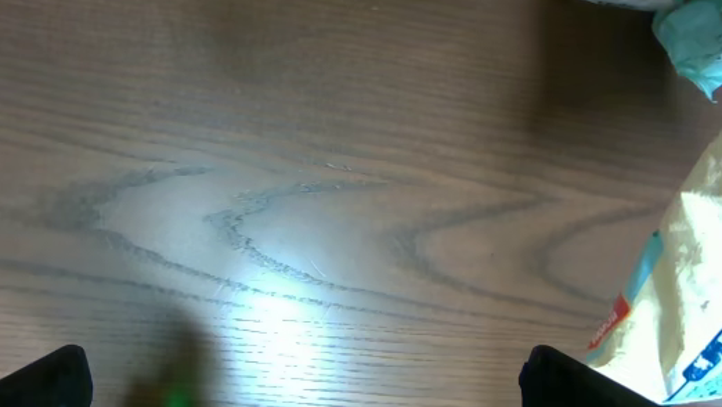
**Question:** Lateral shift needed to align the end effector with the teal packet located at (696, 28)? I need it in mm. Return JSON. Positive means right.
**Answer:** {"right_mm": 217}

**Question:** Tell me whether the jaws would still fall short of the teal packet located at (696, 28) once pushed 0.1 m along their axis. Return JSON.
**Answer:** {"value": true}

